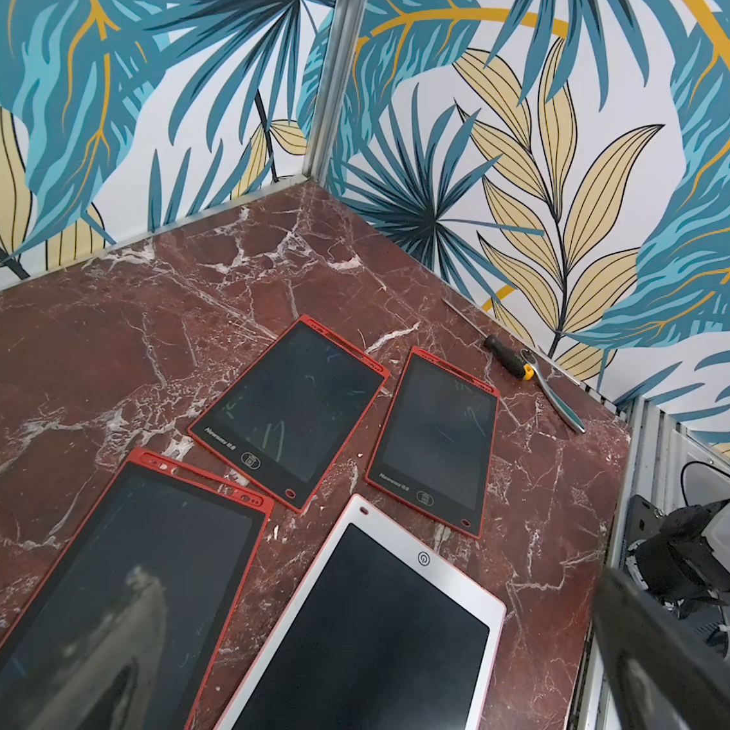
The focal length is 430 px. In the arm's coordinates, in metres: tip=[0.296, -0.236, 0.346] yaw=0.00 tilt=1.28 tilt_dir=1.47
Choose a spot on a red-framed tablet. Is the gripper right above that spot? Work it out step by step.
Red-framed tablet: pixel (110, 642)
Where the gripper would land: below the image
Gap right in the image ~ -0.049 m
Gap up in the image ~ -0.013 m, after correcting for the viewing angle (in raw pixels, the point is above the landing spot)
Image right, in the arm's axes = (cos(yaw), sin(yaw)) = (cos(0.00), sin(0.00)) = (1.000, 0.000)
Image up, in the arm's axes = (-sin(yaw), cos(yaw)) = (0.000, 1.000)
Move = gap right * image right + gap up * image up = -0.049 * (1.000, 0.000) + (-0.013) * (0.000, 1.000) = (-0.049, -0.013) m
Goal = tip + move = (0.296, -0.236) + (-0.049, -0.013) = (0.247, -0.249) m
Distance to move = sqrt((-0.049)**2 + (-0.013)**2) = 0.051 m
Lined up (within 0.02 m)? 0.051 >= 0.02, so no
